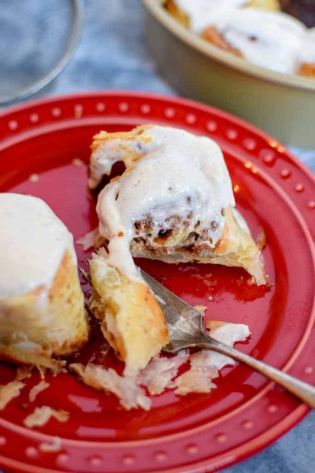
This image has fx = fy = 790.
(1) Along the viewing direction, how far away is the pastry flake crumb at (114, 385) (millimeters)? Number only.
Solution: 410
